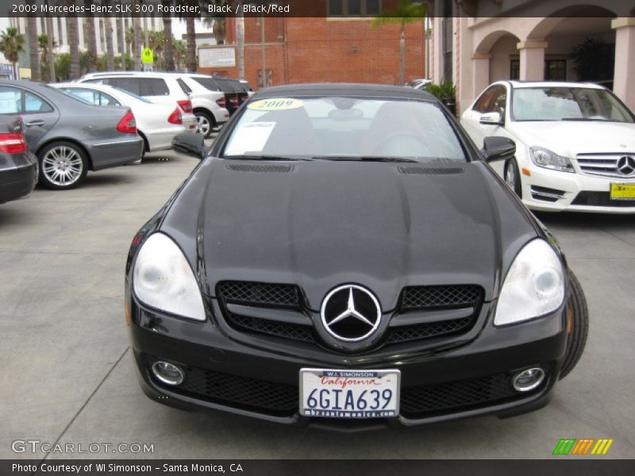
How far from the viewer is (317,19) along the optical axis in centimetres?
5019

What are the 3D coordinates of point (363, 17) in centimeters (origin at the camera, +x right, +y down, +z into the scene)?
(321, -1521, 5003)

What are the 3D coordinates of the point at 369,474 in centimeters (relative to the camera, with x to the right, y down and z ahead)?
(20, 89, 273)

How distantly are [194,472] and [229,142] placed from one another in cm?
191

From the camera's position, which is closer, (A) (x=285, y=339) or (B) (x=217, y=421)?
(A) (x=285, y=339)

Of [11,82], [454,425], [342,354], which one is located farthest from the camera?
[11,82]

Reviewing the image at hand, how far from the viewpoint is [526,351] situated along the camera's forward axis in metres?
2.65

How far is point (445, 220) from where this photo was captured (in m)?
3.02

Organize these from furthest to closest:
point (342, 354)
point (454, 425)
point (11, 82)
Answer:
1. point (11, 82)
2. point (454, 425)
3. point (342, 354)

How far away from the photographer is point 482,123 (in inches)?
321

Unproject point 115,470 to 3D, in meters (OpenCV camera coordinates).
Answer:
(-0.77, 0.89, 2.77)

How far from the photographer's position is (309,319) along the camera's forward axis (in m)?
2.58

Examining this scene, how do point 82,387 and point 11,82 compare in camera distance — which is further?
point 11,82

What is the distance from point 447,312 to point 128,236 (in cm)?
487

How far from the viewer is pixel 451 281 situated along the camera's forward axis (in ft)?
8.70

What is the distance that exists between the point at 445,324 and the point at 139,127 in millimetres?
10899

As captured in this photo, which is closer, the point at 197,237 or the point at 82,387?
the point at 197,237

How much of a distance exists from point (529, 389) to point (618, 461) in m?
0.47

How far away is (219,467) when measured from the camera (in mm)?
2777

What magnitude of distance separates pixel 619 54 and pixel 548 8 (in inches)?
117

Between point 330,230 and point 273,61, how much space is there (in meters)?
50.0

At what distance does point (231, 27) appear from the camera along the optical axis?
5622 centimetres

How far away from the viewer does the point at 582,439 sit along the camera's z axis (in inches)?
118
